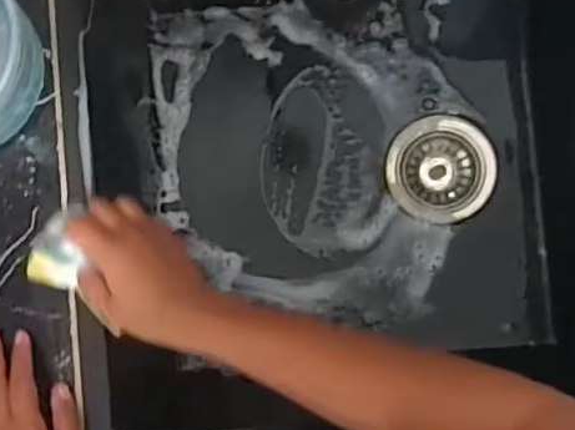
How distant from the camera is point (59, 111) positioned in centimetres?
55.9

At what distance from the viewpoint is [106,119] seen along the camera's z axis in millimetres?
702

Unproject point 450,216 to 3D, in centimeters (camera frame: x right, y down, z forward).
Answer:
(16.7, 0.2, 73.3)

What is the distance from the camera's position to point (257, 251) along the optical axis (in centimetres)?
73.4

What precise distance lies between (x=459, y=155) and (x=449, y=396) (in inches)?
15.13

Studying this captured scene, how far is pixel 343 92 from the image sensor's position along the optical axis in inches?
29.50

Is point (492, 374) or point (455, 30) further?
point (455, 30)

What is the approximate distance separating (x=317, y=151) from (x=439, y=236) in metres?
0.154

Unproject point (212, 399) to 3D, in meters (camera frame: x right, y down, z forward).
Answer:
(-0.069, 0.170, 0.629)

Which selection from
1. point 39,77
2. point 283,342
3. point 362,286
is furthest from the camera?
point 362,286

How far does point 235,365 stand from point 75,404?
5.95 inches

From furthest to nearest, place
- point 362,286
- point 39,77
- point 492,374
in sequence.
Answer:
point 362,286 > point 39,77 > point 492,374

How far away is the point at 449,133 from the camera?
756 millimetres

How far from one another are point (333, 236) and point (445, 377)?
308 mm

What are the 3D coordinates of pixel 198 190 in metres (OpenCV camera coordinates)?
(-0.094, -0.026, 0.735)

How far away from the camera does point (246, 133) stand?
0.740m

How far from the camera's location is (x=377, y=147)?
748mm

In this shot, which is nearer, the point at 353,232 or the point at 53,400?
the point at 53,400

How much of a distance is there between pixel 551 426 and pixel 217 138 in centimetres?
45.7

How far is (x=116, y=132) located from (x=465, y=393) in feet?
1.453

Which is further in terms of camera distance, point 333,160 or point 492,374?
point 333,160

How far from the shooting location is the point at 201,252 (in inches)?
28.34

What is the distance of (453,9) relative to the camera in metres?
0.743
